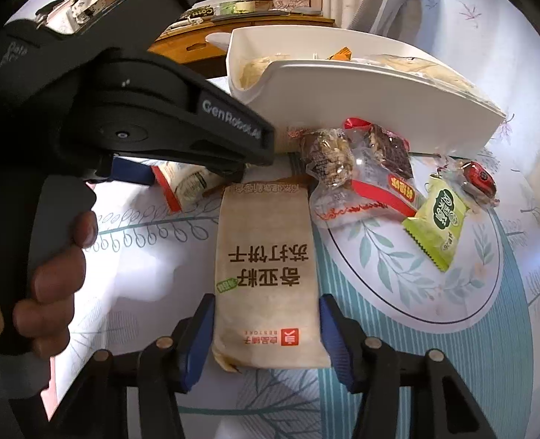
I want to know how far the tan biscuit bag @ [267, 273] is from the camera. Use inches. About 5.1 in.
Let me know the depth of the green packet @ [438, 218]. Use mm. About 147 mm.
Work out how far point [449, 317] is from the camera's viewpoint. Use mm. About 117 mm.
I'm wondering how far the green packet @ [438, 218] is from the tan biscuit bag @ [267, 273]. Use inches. About 5.6 in.
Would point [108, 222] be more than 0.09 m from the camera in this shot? Yes.
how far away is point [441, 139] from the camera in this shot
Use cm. About 17.7 cm.
